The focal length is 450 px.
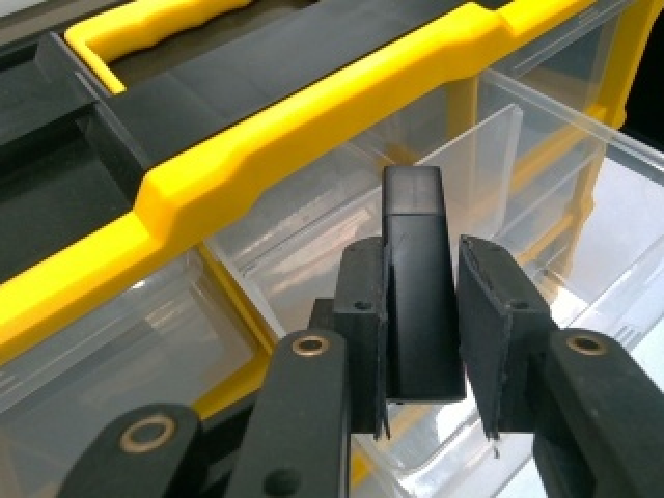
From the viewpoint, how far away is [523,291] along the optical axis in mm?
79

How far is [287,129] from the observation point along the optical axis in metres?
0.130

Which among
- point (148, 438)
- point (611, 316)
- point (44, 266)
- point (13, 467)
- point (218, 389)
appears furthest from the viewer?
point (218, 389)

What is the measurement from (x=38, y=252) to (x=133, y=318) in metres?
0.030

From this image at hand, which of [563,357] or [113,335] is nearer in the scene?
[563,357]

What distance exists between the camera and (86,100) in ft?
0.507

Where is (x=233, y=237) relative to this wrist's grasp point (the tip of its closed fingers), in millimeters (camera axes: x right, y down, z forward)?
(-52, -11, 37)

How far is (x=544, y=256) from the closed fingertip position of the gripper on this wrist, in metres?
0.255

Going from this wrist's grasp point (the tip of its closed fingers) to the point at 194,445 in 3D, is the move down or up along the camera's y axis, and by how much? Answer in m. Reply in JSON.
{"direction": "down", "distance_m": 0.018}

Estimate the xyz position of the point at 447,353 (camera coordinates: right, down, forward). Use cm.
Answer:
(2.5, 2.2, 9.4)

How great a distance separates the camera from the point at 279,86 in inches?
5.58

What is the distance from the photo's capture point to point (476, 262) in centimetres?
9.3

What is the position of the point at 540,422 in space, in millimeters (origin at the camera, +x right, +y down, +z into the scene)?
(35, 29, 72)

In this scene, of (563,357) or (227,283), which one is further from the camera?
(227,283)

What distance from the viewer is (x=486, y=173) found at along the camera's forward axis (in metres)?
0.175

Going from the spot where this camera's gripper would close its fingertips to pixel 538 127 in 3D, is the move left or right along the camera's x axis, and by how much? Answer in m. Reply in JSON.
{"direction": "right", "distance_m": 0.055}

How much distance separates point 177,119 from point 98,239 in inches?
1.67

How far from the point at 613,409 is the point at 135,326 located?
133 mm

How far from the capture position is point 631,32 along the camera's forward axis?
22.3 cm

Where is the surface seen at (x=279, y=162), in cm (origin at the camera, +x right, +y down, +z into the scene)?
(-1.5, -2.5, 13.3)

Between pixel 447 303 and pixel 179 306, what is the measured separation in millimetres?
91

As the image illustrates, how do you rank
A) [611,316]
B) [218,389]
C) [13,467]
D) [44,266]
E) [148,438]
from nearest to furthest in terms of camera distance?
[148,438] < [611,316] < [44,266] < [13,467] < [218,389]

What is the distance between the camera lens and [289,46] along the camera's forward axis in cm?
15.8

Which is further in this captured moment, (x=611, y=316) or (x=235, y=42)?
(x=235, y=42)

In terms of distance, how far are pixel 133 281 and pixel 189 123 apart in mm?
49

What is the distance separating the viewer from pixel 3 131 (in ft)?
0.502

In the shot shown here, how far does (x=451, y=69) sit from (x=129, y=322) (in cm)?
12.9
